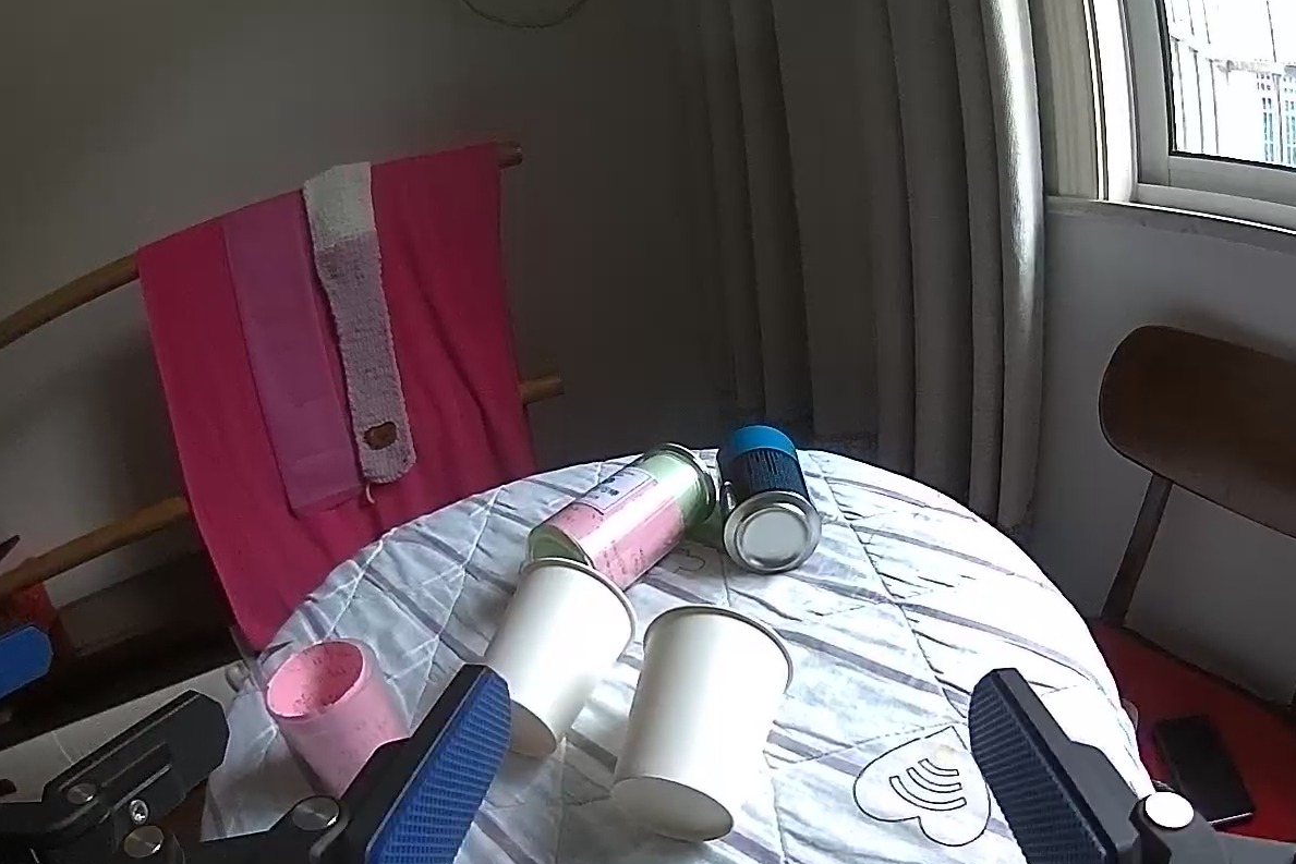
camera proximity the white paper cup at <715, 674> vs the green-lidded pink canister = white paper cup
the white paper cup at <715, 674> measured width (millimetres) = 58
